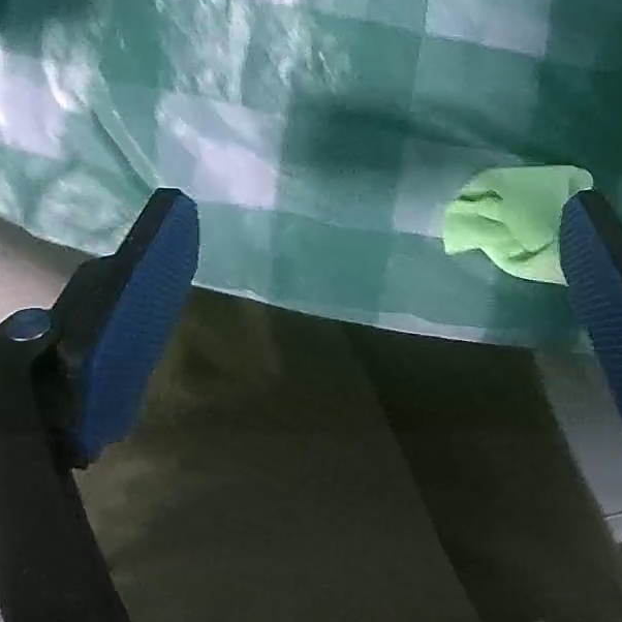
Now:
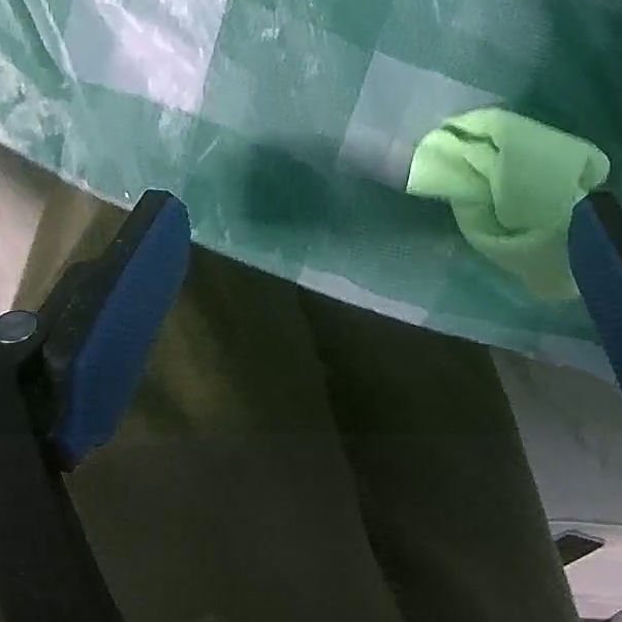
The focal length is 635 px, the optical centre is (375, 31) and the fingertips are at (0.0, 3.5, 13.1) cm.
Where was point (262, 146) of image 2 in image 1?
[332, 225]
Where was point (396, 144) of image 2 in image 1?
[437, 206]
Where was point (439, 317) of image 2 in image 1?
[493, 332]
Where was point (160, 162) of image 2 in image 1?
[250, 251]
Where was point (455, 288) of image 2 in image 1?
[500, 309]
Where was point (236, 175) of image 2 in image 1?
[313, 250]
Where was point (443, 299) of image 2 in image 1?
[493, 318]
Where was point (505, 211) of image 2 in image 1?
[525, 240]
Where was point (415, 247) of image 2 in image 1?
[464, 284]
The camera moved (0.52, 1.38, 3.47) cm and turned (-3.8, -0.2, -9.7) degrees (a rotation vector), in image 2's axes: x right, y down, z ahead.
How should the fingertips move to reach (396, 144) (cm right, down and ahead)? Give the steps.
Same point in image 1: (437, 206)
Lens distortion: too large to triangulate
Depth by eye ≈ 13.8 cm
Right of the camera = (x - centre x) × depth / focal length = (396 - 375) × 13.8 / 635 = 0.5 cm
Down from the camera = (y - centre y) × depth / focal length = (144 - 31) × 13.8 / 635 = 2.5 cm
From the fingertips = (right, down, depth) - fingertips = (0.5, 2.5, 13.8) - (0.0, 3.5, 13.1) = (0.5, -1.0, 0.7) cm
Is that point where the fingertips would close? maybe
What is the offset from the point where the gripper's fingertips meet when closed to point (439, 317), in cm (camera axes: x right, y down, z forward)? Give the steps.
Same point in image 1: (493, 332)
Lens distortion: too large to triangulate
Depth by eye ≈ 15.1 cm
Right of the camera ≈ 1.7 cm
Down from the camera ≈ 7.4 cm
From the fingertips = (right, down, depth) - fingertips = (1.7, 7.4, 15.1) - (0.0, 3.5, 13.1) = (1.7, 3.9, 2.0) cm
Is that point where the fingertips would close? no
